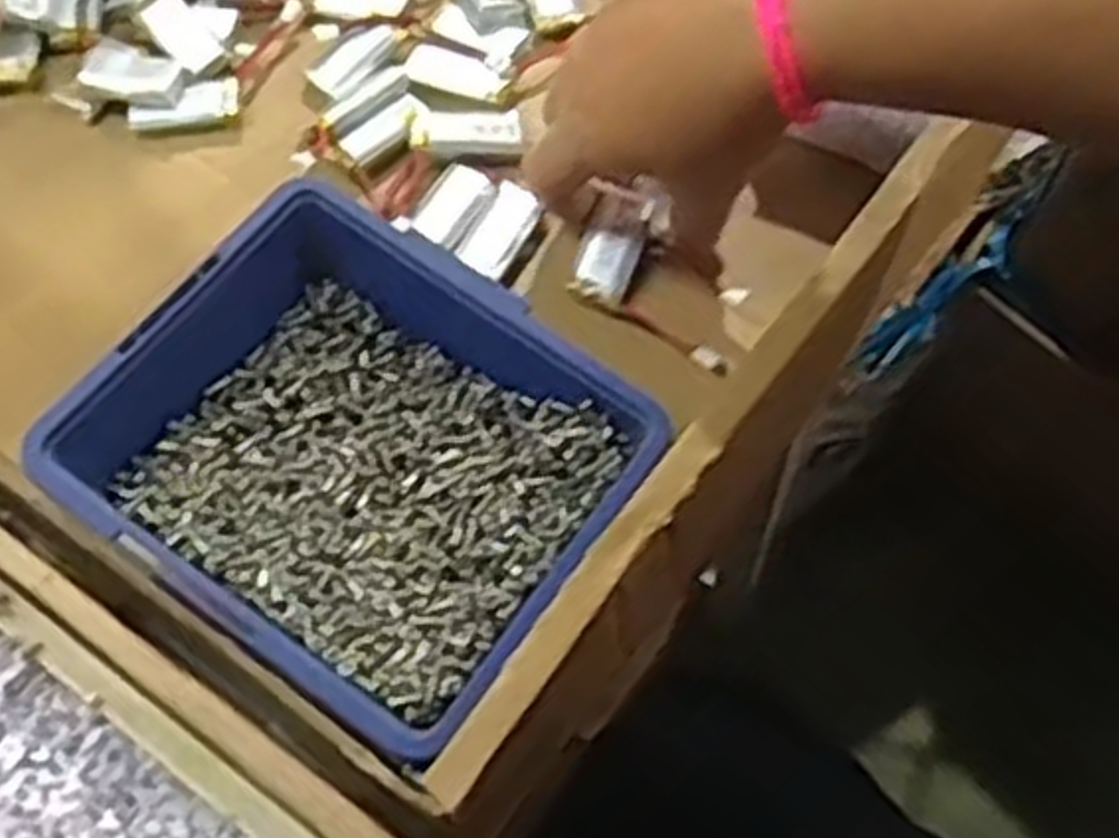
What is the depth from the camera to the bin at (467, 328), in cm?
38.7
